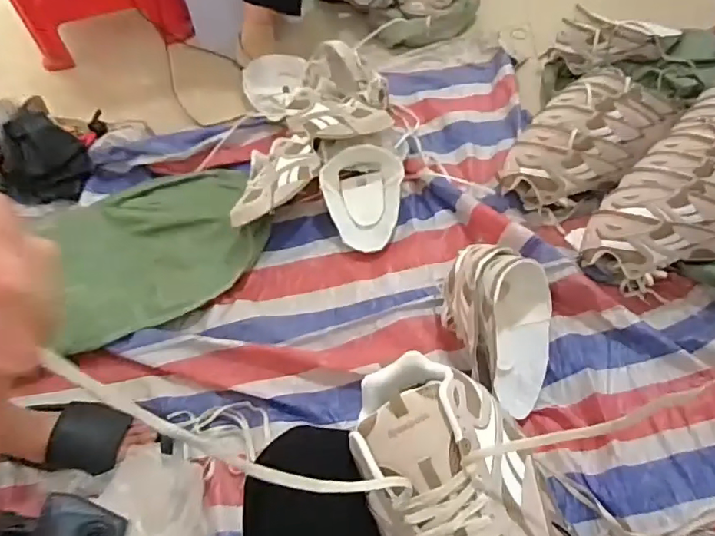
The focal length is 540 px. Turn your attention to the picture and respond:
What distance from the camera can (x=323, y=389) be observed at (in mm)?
920

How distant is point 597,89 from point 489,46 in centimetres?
44.0

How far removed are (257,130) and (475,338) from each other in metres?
0.766

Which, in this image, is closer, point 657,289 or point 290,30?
point 657,289

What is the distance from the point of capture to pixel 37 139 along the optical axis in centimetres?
126.3

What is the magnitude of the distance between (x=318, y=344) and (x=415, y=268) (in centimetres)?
23.0

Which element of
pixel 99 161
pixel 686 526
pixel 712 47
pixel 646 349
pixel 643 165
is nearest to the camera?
pixel 686 526

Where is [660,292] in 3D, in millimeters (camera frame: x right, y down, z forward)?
(545, 43, 889)

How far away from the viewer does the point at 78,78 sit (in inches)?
63.76

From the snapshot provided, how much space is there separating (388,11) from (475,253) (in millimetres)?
870

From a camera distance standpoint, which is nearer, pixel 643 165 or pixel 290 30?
pixel 643 165

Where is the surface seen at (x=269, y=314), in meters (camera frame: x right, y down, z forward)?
(-0.154, 0.090, 1.042)

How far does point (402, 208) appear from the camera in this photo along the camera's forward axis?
1.117 metres

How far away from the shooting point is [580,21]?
1.183m

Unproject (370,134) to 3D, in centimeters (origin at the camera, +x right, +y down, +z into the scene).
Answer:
(3.6, -27.6, 116.5)

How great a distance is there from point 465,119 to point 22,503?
3.597ft

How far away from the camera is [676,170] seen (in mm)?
882

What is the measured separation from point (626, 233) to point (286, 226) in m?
0.672

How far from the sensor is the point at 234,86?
4.734 ft

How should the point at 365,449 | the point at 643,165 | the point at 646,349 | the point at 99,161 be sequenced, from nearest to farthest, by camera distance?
the point at 365,449, the point at 646,349, the point at 643,165, the point at 99,161

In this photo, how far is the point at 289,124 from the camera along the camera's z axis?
1.184 meters

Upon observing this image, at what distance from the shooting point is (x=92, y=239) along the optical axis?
111.5 cm
